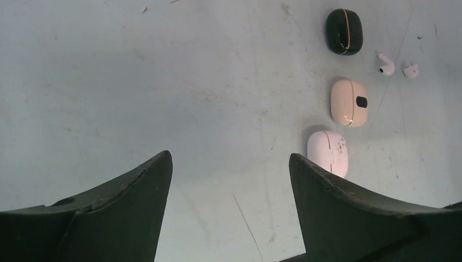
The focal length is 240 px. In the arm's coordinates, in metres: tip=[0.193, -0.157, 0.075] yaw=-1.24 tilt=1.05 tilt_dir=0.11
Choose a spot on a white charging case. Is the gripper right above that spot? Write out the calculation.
White charging case: pixel (326, 147)
Spot straight below the gripper: (202, 160)
Offset right in the image ≈ 0.122 m
Offset up in the image ≈ 0.012 m
Image right, in the arm's axes = (cos(yaw), sin(yaw)) = (cos(-1.24), sin(-1.24)) = (0.325, -0.946)
Image up, in the arm's axes = (-sin(yaw), cos(yaw)) = (0.946, 0.325)
Move = offset right · image right + offset up · image up = 0.122 · (0.325, -0.946) + 0.012 · (0.946, 0.325) = (0.051, -0.112) m
Goal = tip + move = (0.193, -0.157) + (0.051, -0.112) = (0.244, -0.269) m
Length of the move = √(0.051² + (-0.112)²) = 0.123 m
Lined up (within 0.02 m)? 0.123 ≥ 0.02, so no
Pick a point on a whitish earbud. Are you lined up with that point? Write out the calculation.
Whitish earbud: pixel (411, 70)
Spot straight below the gripper: (202, 160)
Offset right in the image ≈ 0.290 m
Offset up in the image ≈ 0.121 m
Image right, in the arm's axes = (cos(yaw), sin(yaw)) = (cos(-1.24), sin(-1.24)) = (0.325, -0.946)
Image up, in the arm's axes = (-sin(yaw), cos(yaw)) = (0.946, 0.325)
Move = offset right · image right + offset up · image up = 0.290 · (0.325, -0.946) + 0.121 · (0.946, 0.325) = (0.209, -0.235) m
Goal = tip + move = (0.193, -0.157) + (0.209, -0.235) = (0.402, -0.392) m
Length of the move = √(0.209² + (-0.235)²) = 0.314 m
Lined up (within 0.02 m)? 0.314 ≥ 0.02, so no
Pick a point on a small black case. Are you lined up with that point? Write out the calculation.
Small black case: pixel (344, 28)
Spot straight below the gripper: (202, 160)
Offset right in the image ≈ 0.155 m
Offset up in the image ≈ 0.147 m
Image right, in the arm's axes = (cos(yaw), sin(yaw)) = (cos(-1.24), sin(-1.24)) = (0.325, -0.946)
Image up, in the arm's axes = (-sin(yaw), cos(yaw)) = (0.946, 0.325)
Move = offset right · image right + offset up · image up = 0.155 · (0.325, -0.946) + 0.147 · (0.946, 0.325) = (0.189, -0.099) m
Goal = tip + move = (0.193, -0.157) + (0.189, -0.099) = (0.382, -0.256) m
Length of the move = √(0.189² + (-0.099)²) = 0.213 m
Lined up (within 0.02 m)? 0.213 ≥ 0.02, so no
